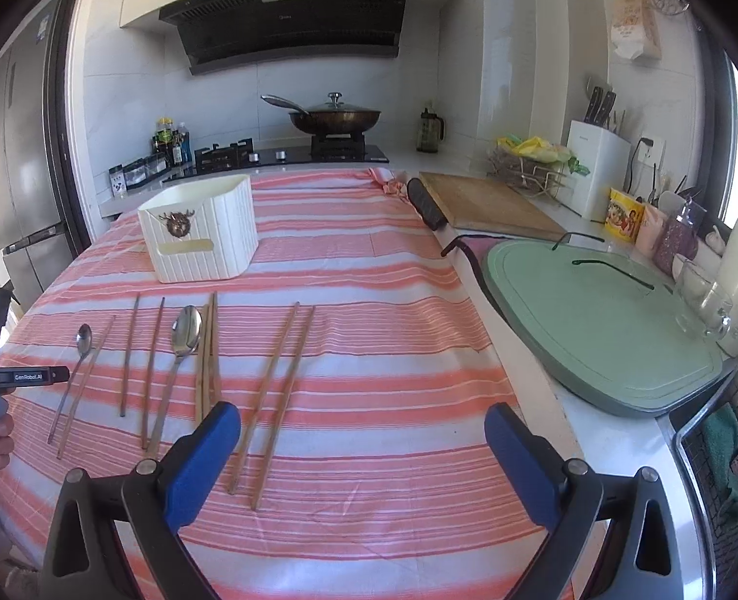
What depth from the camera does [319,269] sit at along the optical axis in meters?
0.415

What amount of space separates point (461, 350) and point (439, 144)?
1.071 metres

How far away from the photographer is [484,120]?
0.735 metres

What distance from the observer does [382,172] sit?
2.367ft

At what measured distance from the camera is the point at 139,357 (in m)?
0.264

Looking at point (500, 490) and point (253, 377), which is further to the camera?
point (253, 377)

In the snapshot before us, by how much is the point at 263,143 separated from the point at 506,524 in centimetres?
144.6

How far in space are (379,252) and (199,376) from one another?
305 millimetres

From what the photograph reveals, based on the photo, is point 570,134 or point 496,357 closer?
point 496,357

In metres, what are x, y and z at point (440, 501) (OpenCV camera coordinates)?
(0.052, 0.141, 0.172)

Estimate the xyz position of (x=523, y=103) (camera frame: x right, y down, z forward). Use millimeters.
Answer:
(486, -622, 691)

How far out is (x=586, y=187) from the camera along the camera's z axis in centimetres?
55.3

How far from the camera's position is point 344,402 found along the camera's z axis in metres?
0.246

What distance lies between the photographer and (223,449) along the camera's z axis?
9.0cm

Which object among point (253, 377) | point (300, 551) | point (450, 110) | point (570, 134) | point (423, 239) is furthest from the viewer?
point (450, 110)

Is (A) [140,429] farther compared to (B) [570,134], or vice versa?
(B) [570,134]

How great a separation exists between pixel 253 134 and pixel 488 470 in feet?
4.690

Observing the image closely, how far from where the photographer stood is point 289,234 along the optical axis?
0.507 meters

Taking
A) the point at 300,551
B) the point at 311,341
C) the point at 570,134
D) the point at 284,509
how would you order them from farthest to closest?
the point at 570,134 → the point at 311,341 → the point at 284,509 → the point at 300,551

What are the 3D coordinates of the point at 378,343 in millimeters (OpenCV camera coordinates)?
(9, 45, 303)

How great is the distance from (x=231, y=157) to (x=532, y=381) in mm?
1092

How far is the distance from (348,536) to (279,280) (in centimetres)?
32.0

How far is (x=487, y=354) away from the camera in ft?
0.922
